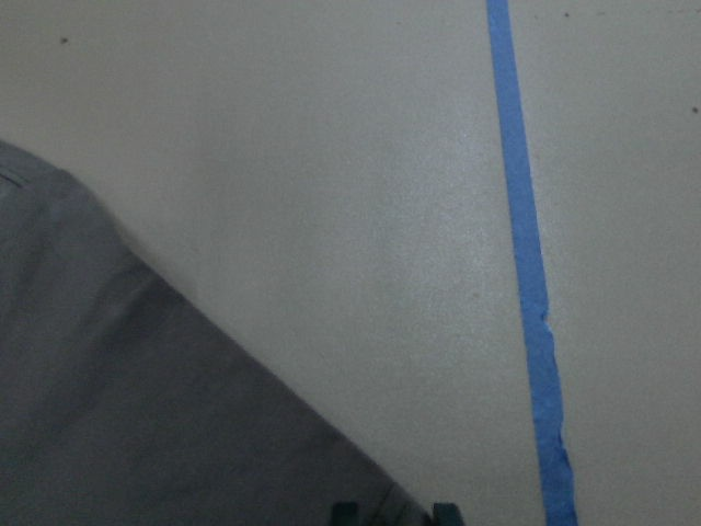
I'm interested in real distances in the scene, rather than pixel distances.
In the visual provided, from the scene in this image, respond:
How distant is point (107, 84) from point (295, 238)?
129 mm

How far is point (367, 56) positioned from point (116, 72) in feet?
0.400

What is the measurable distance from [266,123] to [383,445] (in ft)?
0.474

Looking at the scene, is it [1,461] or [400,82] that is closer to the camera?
[1,461]

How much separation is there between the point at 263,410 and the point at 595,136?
0.171 m

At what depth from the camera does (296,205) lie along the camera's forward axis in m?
0.207

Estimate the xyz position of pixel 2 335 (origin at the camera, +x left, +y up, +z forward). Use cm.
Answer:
(13.2, -2.8, 19.1)

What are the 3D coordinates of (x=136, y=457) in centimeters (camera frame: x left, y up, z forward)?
(7.2, -6.6, 17.0)

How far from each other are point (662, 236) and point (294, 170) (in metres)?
0.146

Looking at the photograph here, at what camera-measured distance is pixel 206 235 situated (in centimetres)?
20.4

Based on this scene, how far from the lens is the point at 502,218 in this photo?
0.649 ft

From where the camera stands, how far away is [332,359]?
17.9 cm

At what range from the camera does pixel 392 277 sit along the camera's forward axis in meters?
0.191

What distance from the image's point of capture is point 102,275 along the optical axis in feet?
0.651

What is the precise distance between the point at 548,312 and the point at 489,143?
3.02 inches

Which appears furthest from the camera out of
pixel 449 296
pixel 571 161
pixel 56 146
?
pixel 56 146

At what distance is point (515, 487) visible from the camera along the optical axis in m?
0.158

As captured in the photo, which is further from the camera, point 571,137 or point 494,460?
point 571,137

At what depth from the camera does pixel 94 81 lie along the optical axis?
9.64 inches

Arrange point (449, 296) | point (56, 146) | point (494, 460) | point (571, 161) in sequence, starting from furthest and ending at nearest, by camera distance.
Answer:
point (56, 146), point (571, 161), point (449, 296), point (494, 460)

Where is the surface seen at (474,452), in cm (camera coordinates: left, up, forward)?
(-4.0, -6.1, 16.3)

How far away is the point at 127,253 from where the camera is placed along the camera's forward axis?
202 mm

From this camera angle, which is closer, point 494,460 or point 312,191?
point 494,460
